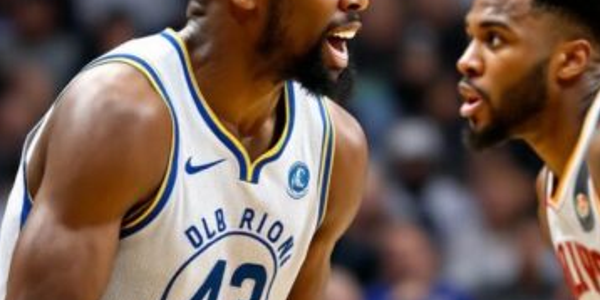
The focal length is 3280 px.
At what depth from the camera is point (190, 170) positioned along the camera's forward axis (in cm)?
828

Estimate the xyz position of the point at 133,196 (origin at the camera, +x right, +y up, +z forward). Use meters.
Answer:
(-0.40, -0.11, 7.95)

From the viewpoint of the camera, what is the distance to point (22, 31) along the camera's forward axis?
22370mm

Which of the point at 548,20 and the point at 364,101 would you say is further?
the point at 364,101

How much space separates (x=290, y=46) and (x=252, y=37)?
0.36 ft

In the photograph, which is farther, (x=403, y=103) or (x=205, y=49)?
(x=403, y=103)

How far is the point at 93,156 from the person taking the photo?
25.4ft

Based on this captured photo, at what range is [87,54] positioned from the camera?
21.5 m

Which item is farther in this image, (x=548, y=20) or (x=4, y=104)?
(x=4, y=104)

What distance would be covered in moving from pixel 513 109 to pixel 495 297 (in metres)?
9.51

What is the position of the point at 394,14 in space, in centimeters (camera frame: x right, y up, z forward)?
(64, 92, 2229)

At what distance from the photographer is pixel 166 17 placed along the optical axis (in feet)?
74.5

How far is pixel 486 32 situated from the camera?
32.4 feet

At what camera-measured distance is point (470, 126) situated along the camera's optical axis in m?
10.1

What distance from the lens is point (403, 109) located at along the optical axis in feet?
71.6

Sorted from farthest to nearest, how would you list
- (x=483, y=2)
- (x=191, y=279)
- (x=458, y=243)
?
(x=458, y=243), (x=483, y=2), (x=191, y=279)

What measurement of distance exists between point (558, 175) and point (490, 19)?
1.71ft

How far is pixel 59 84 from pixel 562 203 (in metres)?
12.4

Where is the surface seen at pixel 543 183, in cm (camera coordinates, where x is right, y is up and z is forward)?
(74, -10, 1000)

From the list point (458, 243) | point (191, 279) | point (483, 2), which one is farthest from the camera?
point (458, 243)

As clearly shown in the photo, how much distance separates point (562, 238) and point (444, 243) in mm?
11125

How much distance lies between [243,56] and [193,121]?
1.02ft

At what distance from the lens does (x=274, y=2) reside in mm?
8505
